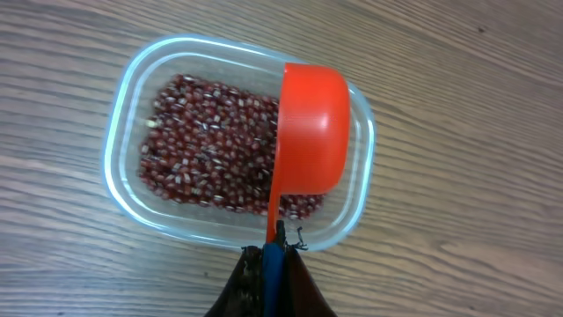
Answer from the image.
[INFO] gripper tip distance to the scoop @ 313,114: 5.6cm
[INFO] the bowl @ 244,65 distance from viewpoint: 17.4cm
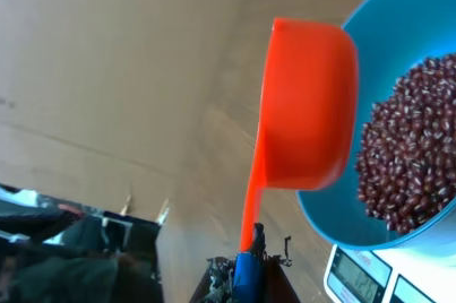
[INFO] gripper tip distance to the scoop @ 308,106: 5.2cm
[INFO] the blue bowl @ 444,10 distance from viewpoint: 22.9cm
